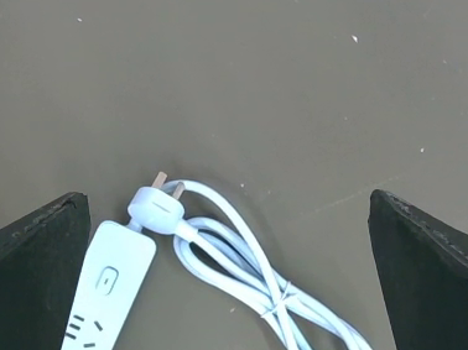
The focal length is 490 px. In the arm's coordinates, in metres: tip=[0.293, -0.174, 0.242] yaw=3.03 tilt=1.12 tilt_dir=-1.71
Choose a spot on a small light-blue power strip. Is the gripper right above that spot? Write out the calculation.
Small light-blue power strip: at (102, 322)
Where the gripper would land: (213, 238)
Error right in the picture ≈ -0.074 m
Error up in the picture ≈ -0.057 m
Picture right, in the arm's axes = (cos(yaw), sin(yaw)) = (cos(3.03), sin(3.03)) = (-0.994, 0.111)
Picture up, in the arm's axes = (-sin(yaw), cos(yaw)) = (-0.111, -0.994)
Move = error right × picture right + error up × picture up = -0.074 × (-0.994, 0.111) + (-0.057) × (-0.111, -0.994) = (0.080, 0.048) m
New position = tip + move = (0.293, -0.174) + (0.080, 0.048) = (0.373, -0.126) m
Distance to move = √(0.080² + 0.048²) = 0.093 m
Lined up (within 0.02 m)? 0.093 ≥ 0.02, so no
